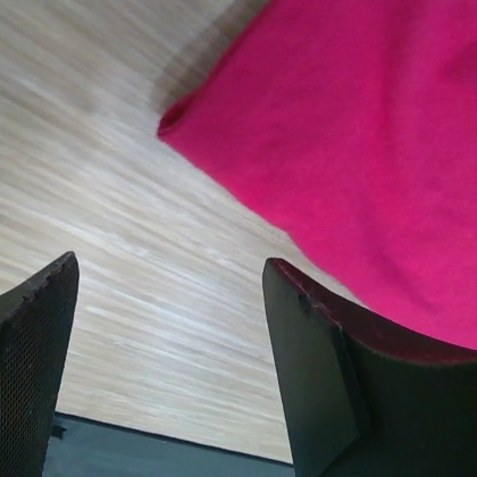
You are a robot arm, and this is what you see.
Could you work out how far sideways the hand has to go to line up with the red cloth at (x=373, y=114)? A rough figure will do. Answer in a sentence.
The side-to-side move that centers the gripper on the red cloth at (x=373, y=114) is 0.08m right.

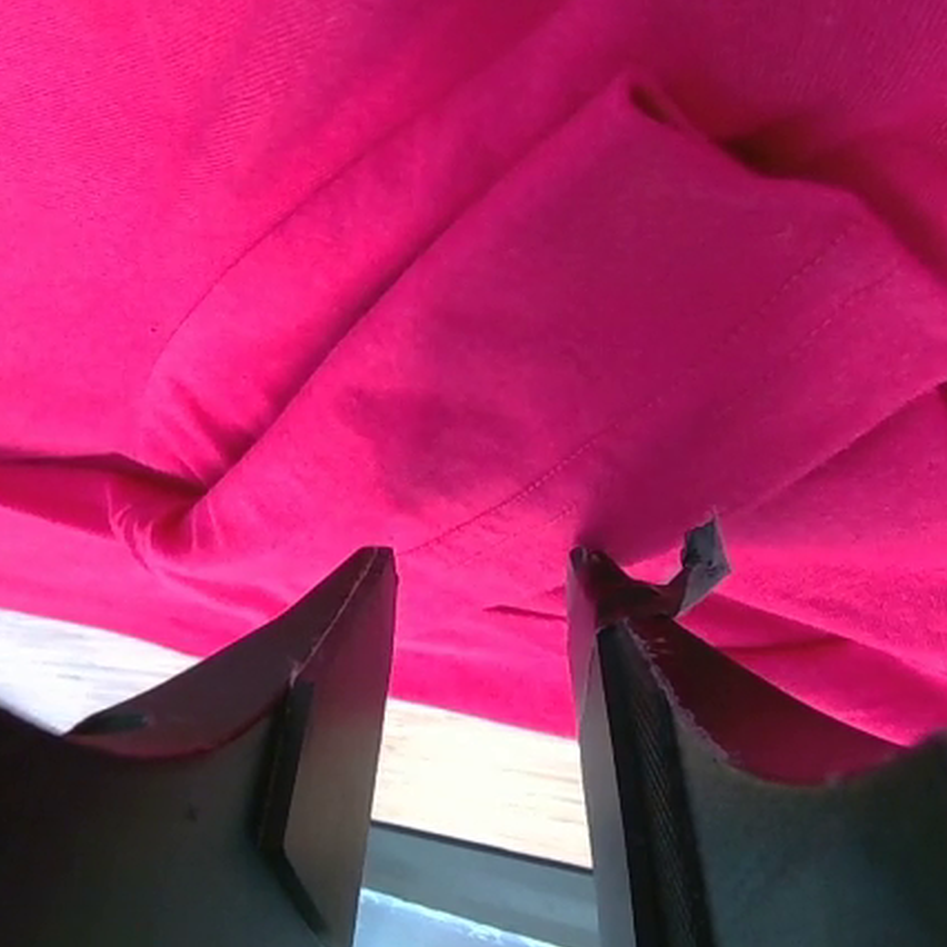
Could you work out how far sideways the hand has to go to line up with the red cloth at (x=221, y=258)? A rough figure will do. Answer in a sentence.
The side-to-side move that centers the gripper on the red cloth at (x=221, y=258) is 0.04m left.

